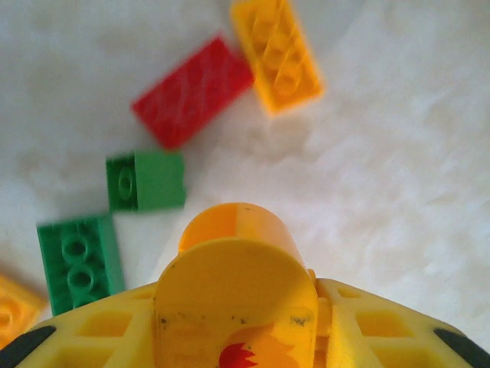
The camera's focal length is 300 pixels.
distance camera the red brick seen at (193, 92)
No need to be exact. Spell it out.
One hundred sixty-one millimetres.
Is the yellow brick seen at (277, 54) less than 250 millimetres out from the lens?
Yes.
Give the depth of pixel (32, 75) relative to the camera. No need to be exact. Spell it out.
One hundred seventy-two millimetres.
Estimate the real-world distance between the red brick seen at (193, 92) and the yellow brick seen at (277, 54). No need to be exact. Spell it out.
Fifty-one millimetres.
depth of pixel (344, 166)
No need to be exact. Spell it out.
One hundred eighty-nine millimetres.
